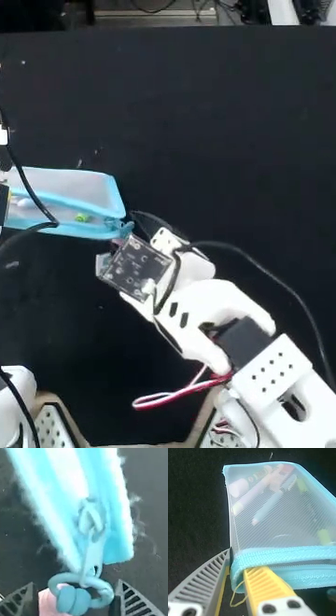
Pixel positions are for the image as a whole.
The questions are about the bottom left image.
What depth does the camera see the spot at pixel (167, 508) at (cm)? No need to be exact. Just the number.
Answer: 35
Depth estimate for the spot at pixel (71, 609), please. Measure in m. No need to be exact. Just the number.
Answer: 0.12
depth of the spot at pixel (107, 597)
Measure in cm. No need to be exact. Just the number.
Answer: 12
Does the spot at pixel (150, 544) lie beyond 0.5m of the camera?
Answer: No.
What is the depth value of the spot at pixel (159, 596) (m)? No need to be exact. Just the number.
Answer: 0.28
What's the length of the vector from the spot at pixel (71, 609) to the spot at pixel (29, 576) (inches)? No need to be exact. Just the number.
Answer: 5
